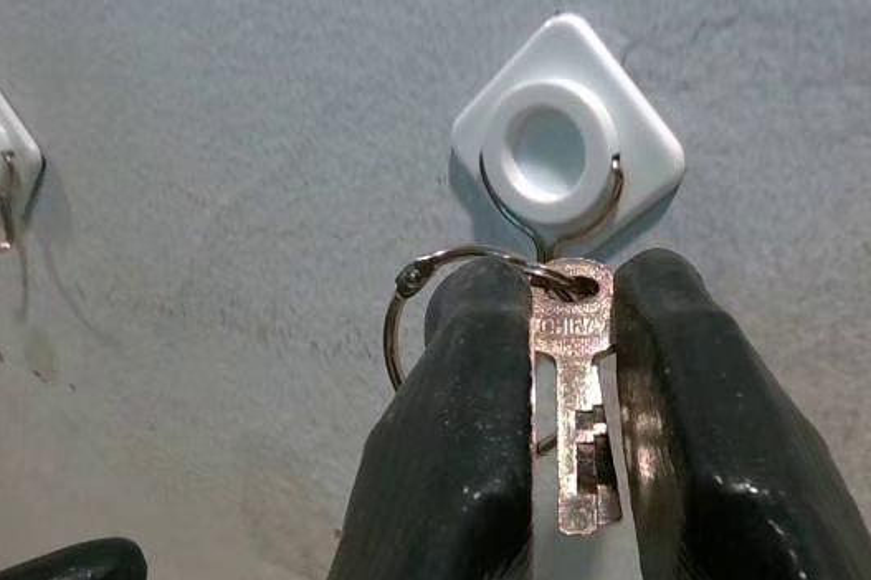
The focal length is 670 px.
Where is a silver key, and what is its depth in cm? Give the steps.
Location: (569, 331)
Edges: (570, 259), (580, 533)
Size in the image = √((580 - 570)² + (533 - 259)²) = 274 px
True size ≈ 4.5 cm
Distance = focal length · true size / size in the image = 670 · 4.5 / 274 = 11.0 cm
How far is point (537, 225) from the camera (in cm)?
14.4
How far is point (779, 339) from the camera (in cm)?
13.1
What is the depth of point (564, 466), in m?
0.11
